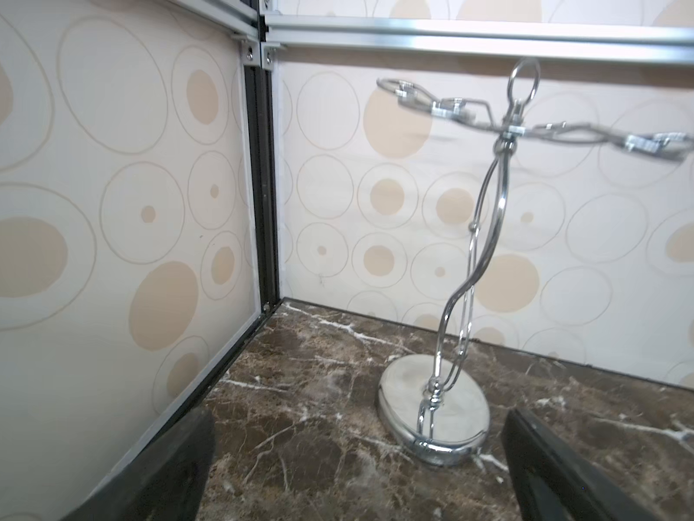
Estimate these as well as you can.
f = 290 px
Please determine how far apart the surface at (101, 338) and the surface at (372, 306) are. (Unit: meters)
0.404 meters.
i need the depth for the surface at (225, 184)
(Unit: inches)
17.7 inches.
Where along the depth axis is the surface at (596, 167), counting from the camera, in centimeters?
40.1 centimeters.
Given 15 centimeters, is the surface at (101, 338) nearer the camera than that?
No.
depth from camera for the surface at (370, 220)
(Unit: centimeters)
51.6 centimeters.
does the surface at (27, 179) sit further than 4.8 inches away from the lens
Yes.
